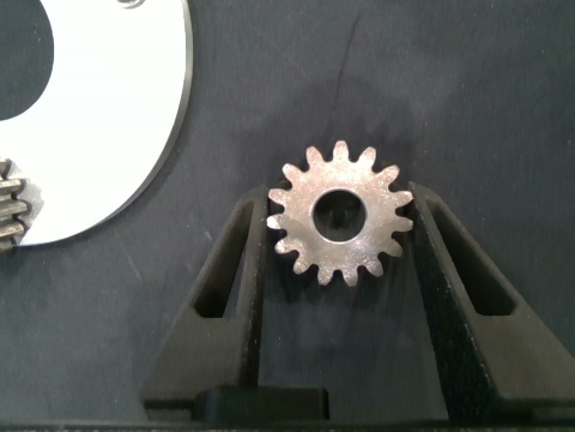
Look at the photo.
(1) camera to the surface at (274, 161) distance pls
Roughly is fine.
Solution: approx. 133 millimeters
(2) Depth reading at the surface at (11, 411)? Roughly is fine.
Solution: approx. 169 millimeters
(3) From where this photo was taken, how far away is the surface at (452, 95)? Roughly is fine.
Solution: approx. 122 millimeters
